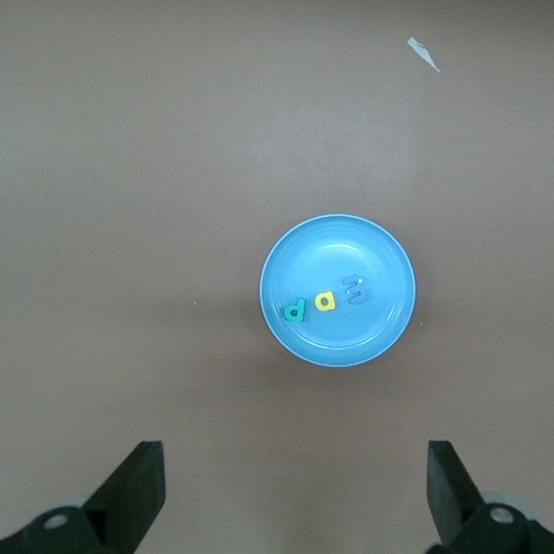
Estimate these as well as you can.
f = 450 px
- gripper advance to level with the blue plate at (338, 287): 42.6 cm
- the blue plate offset left or right of the jaws: right by 2.7 cm
